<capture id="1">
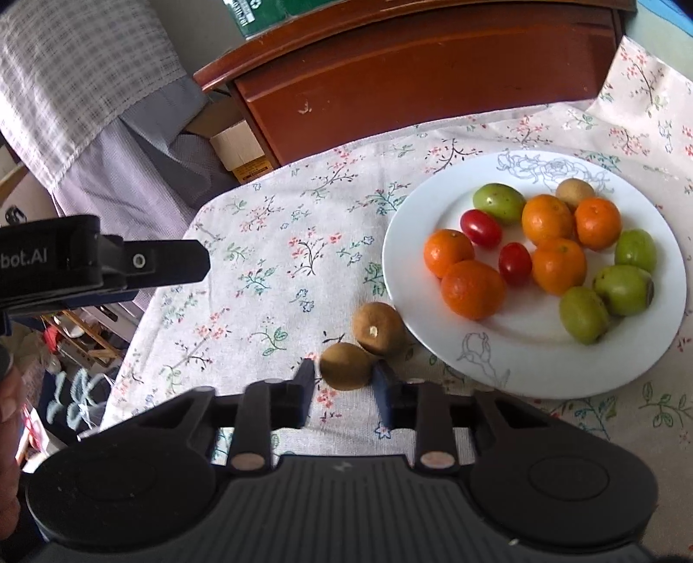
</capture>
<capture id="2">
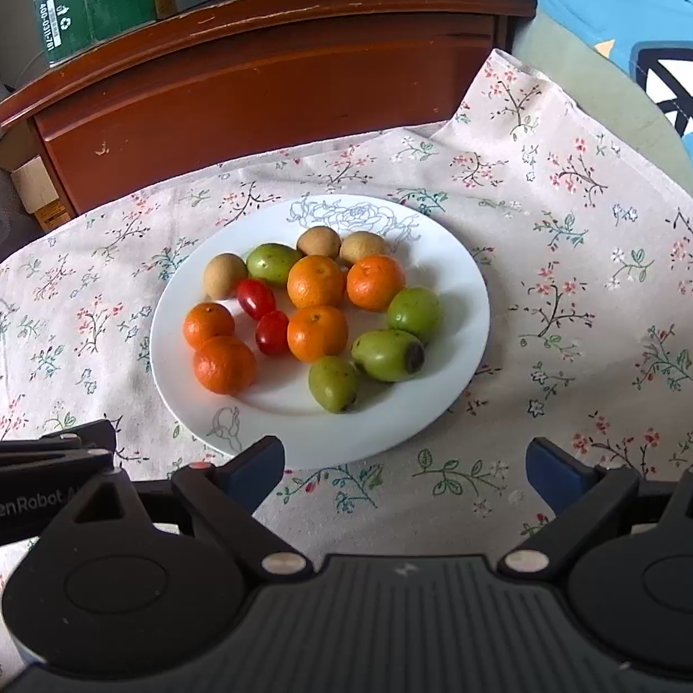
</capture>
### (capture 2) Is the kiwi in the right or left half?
Left.

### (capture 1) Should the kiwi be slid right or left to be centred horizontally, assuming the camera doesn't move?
Left.

